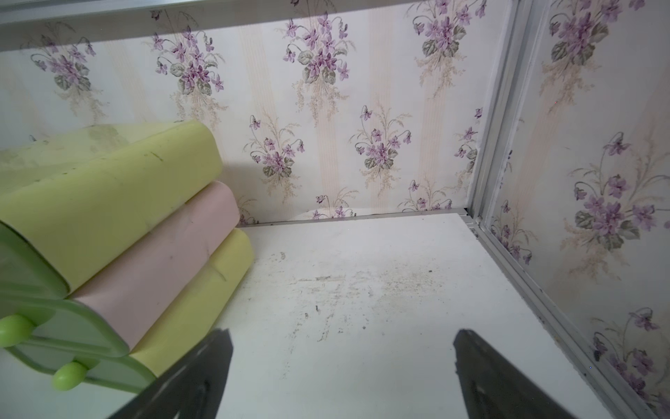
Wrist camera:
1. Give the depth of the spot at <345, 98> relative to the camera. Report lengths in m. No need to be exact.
About 0.46 metres.
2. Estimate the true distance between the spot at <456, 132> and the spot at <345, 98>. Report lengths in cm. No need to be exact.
About 24 centimetres.
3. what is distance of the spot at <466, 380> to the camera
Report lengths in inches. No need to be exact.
About 4 inches.
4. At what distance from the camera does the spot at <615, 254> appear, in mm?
About 285 millimetres.
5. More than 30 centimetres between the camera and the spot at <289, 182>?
Yes.
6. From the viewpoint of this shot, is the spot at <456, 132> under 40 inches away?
Yes.
